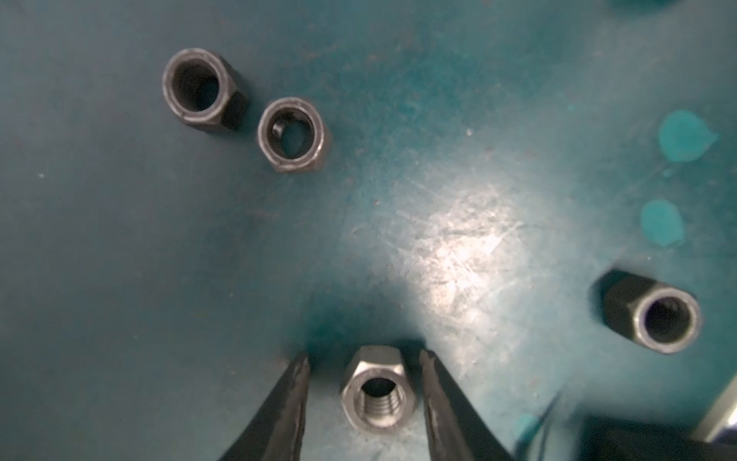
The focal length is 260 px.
1. how wide the silver nut at (377,394) is? (Unit: mm)
Approximately 23 mm
2. How far away does the silver nut at (377,394) sit from the point where this was shot? (Unit: mm)
Approximately 93 mm
